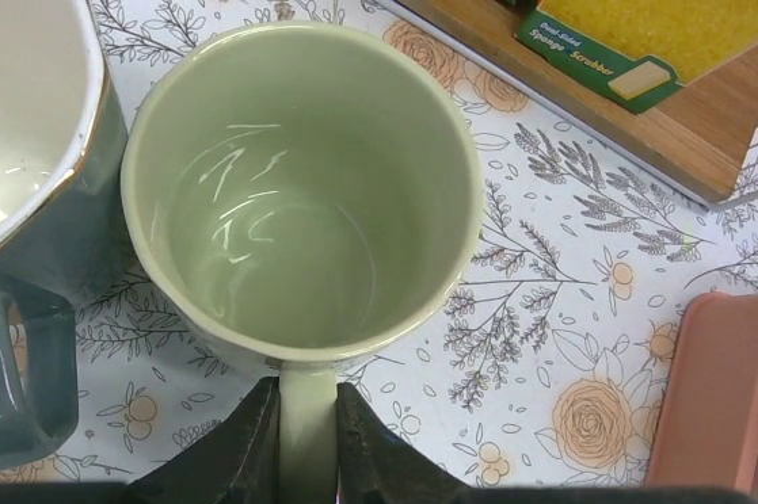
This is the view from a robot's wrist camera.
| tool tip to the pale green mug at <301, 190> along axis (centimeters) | 7 |
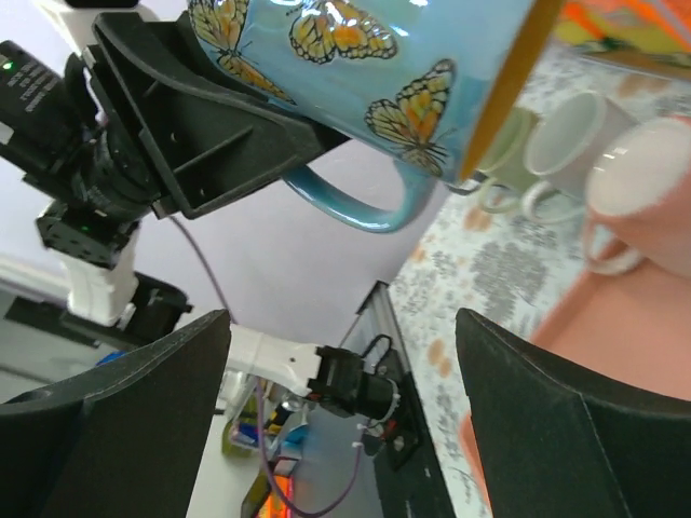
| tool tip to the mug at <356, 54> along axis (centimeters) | 5 |
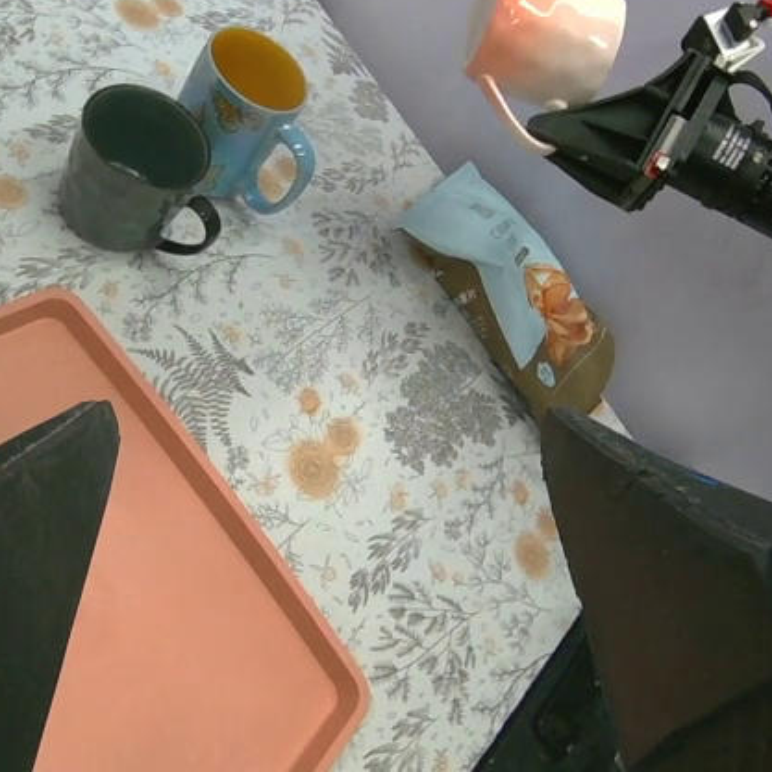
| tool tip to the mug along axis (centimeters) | 38 |
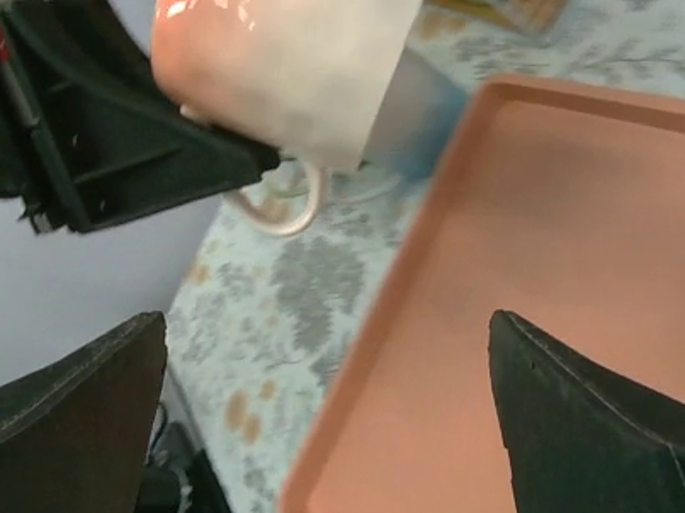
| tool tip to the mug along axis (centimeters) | 12 |
